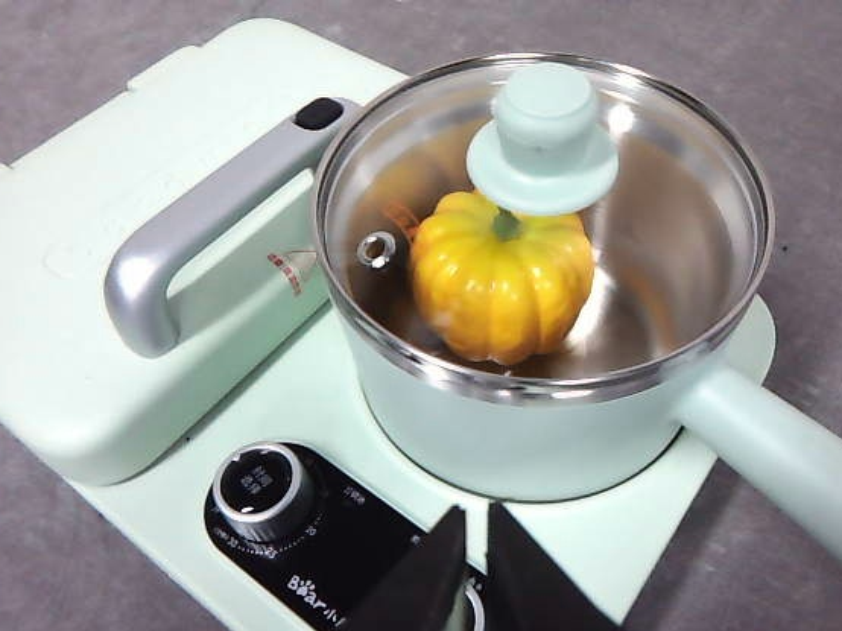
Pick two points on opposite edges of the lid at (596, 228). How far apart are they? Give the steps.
Real size ≈ 15.3 cm
Edge pixels: (316, 228), (771, 228)
Size in the image = 771 - 316 = 455 px
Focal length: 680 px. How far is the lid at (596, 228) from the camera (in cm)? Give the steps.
Depth = focal length × real size / size in the image = 680 × 15.3 / 455 = 22.9 cm
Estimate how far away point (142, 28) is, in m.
0.558
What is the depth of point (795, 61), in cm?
51.7
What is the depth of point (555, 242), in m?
0.280
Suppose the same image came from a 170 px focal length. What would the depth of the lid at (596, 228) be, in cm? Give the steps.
Depth = focal length × real size / size in the image = 170 × 15.3 / 455 = 5.7 cm
